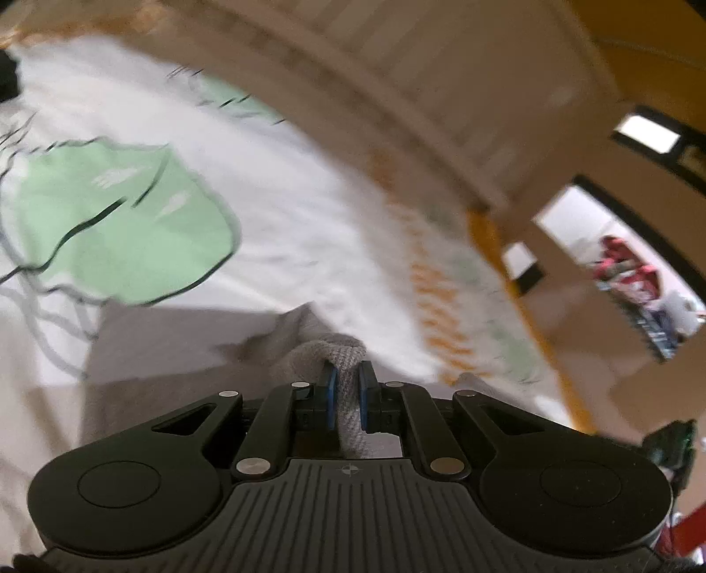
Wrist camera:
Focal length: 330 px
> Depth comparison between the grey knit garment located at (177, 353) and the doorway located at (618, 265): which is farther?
doorway
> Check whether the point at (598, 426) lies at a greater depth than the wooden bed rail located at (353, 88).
No
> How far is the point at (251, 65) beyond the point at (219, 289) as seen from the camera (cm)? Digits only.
50.0
